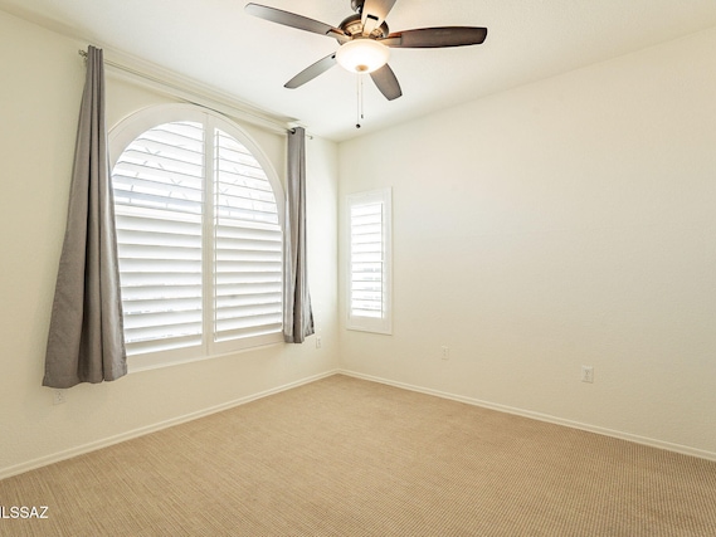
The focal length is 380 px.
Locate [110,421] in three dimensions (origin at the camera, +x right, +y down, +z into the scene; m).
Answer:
(-1.83, 1.13, 2.68)

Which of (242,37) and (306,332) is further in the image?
(306,332)

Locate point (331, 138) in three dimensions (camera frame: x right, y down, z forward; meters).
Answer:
(-0.33, -1.58, 4.57)

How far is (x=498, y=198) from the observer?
3478 mm

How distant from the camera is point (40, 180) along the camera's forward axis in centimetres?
239

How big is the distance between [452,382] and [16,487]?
334cm

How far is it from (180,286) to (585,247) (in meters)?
3.28

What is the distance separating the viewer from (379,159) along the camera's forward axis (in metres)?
4.30

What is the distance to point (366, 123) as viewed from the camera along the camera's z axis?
4099 mm

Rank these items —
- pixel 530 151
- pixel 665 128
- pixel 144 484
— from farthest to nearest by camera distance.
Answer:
pixel 530 151
pixel 665 128
pixel 144 484

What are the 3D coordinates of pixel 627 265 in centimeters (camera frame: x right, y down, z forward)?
(199, -2, 288)

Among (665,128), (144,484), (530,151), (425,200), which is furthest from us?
(425,200)

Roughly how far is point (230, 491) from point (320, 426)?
3.25 ft

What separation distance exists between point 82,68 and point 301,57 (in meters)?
1.56

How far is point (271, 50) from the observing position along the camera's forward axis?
2.73 metres

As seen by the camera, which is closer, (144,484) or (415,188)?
(144,484)

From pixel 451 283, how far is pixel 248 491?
8.22 ft

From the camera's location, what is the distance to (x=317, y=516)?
1945 millimetres

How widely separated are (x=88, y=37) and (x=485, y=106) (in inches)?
127

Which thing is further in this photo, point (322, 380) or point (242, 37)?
point (322, 380)

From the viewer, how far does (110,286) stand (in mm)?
2531

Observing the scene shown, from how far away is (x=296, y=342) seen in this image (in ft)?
12.7

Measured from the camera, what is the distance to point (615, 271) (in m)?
2.93
